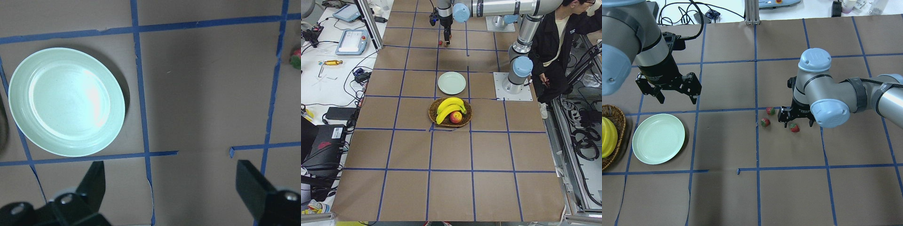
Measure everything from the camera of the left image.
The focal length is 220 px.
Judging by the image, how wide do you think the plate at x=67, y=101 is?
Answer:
Around 19.6 cm
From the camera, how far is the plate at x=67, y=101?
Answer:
Around 39.1 cm
